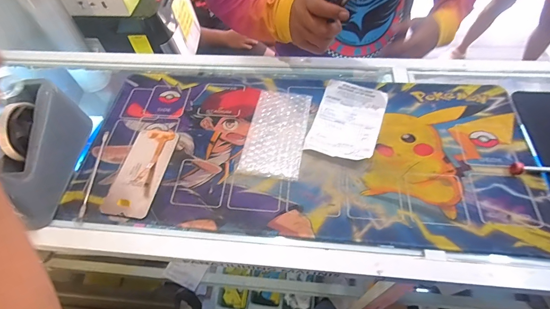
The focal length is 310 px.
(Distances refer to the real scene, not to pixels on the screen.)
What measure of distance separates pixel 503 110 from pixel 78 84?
3.279ft

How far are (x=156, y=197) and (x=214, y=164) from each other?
0.098 meters

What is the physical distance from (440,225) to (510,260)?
8.3 centimetres

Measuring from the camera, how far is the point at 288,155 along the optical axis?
1.551 feet

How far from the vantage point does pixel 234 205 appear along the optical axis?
0.440 meters

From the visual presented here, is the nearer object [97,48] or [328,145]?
[328,145]

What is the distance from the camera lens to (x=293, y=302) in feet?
3.293

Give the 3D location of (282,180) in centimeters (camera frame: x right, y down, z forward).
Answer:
(1.1, 3.9, 45.5)

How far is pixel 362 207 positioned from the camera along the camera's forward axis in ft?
1.409

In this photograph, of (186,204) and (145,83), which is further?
(145,83)

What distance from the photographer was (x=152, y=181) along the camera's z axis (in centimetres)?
46.5

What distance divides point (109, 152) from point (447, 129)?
0.548 metres

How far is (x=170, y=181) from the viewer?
46.6 centimetres

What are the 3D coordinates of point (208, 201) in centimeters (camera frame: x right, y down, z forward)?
(-9.6, 6.8, 44.3)

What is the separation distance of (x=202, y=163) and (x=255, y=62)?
250 millimetres

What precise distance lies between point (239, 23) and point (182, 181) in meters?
0.347

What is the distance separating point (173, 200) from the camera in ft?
1.462

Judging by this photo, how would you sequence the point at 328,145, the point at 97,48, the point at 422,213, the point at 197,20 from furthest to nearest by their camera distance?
1. the point at 197,20
2. the point at 97,48
3. the point at 328,145
4. the point at 422,213

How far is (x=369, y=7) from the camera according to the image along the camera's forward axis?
684 millimetres

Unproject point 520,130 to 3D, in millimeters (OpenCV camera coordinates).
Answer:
(378, -36, 479)

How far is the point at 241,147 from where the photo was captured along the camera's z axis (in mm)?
492

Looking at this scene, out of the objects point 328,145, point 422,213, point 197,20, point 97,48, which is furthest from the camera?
point 197,20

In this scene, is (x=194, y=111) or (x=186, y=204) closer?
(x=186, y=204)
